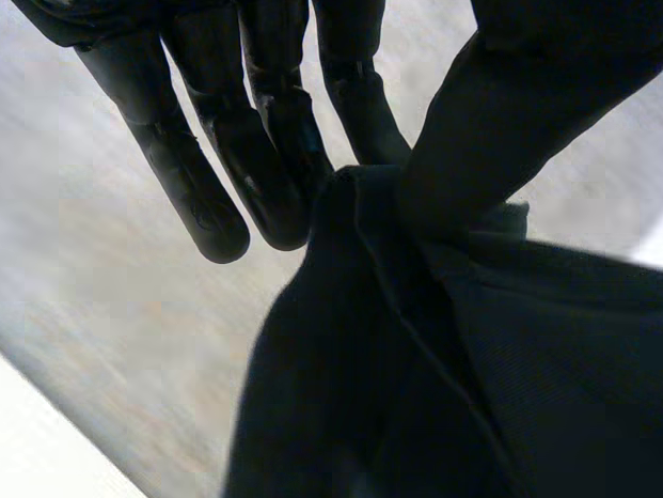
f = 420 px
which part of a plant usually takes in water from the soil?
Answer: the roots
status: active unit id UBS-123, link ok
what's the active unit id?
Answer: the active unit id is UBS-123.
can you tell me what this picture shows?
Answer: a black robot hand with jointed fingers is pinching some dark fabric above a blotchy grey surface.
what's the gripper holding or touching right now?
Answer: a piece of dark cloth
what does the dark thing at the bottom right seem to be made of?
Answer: it looks like it's made of woven fabric.
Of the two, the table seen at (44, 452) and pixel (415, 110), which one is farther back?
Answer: pixel (415, 110)
